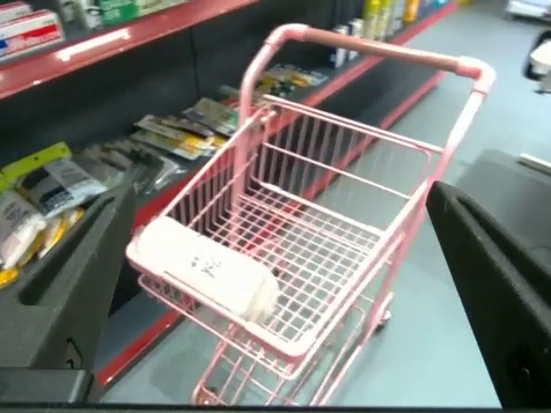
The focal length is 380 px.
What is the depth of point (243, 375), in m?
1.135
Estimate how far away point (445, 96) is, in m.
2.193
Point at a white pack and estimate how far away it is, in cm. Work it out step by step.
Location: (205, 268)
Edges: (140, 232), (273, 303)
Span in the image = sqrt((273 - 140)**2 + (303 - 232)**2) = 151 px
Actual span ~ 22.6 cm
Distance = focal length * actual span / span in the image = 380 * 22.6 / 151 = 56.9 cm
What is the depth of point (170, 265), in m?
0.540
